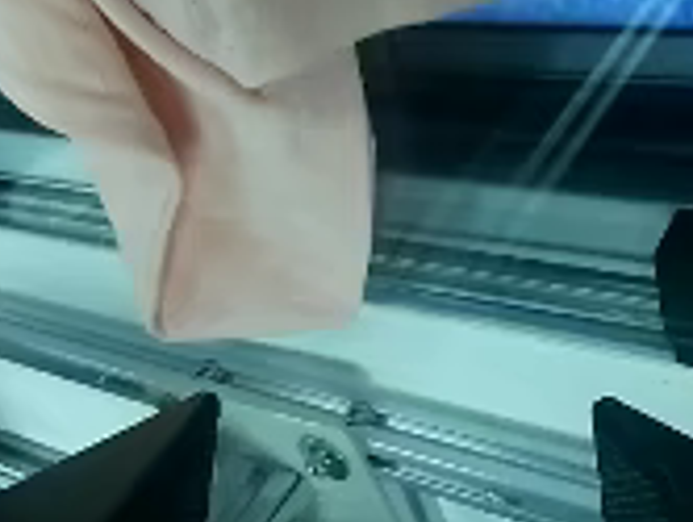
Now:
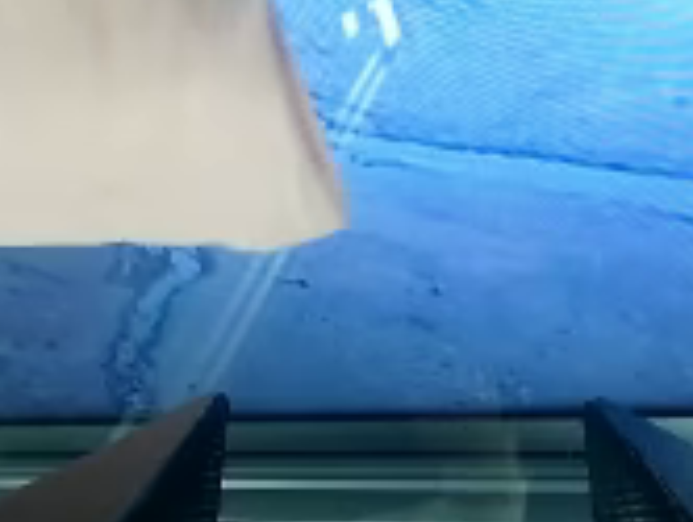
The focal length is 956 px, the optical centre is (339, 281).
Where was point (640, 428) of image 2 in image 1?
on the gripper
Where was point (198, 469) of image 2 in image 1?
on the gripper
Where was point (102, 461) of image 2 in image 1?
on the gripper
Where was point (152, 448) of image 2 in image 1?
on the gripper
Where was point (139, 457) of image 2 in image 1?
on the gripper
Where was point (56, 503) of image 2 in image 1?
on the gripper
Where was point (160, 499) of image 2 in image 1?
on the gripper
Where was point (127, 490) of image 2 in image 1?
on the gripper
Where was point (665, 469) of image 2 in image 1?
on the gripper
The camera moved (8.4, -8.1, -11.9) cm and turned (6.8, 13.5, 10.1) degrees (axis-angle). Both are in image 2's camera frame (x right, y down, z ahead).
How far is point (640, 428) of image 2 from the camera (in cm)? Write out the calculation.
In image 1: it moves with the camera, so can't triangulate
Estimated depth ≈ 14.7 cm
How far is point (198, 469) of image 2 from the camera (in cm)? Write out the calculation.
In image 1: it moves with the camera, so can't triangulate
Estimated depth ≈ 15.1 cm
